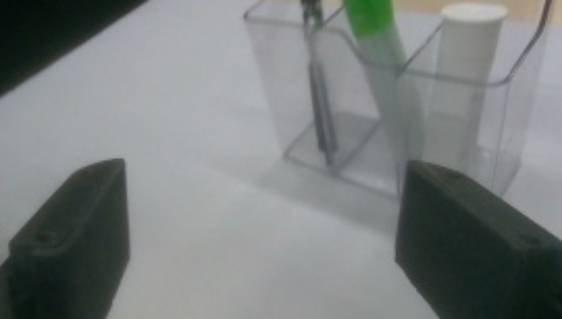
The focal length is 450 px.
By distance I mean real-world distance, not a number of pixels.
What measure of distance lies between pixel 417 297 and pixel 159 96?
27.3 centimetres

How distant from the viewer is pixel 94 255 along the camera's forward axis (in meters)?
0.072

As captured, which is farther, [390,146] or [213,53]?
[213,53]

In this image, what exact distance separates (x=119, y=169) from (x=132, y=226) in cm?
21.0

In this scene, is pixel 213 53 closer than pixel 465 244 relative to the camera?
No

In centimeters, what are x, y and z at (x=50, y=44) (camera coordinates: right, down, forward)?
(-51.1, -25.5, 94.7)

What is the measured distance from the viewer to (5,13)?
0.829 m

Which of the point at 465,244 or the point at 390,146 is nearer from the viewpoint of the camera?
the point at 465,244

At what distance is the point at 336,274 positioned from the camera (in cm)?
23.3

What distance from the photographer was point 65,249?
2.44 inches

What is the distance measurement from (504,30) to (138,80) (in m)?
0.316

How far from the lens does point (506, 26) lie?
22.0cm

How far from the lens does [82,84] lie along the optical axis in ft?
1.453

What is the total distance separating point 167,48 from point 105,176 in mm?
404

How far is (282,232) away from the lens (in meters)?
0.259

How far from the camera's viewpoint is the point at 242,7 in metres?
0.501

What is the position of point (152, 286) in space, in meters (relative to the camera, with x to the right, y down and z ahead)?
(-0.072, 0.071, 0.246)
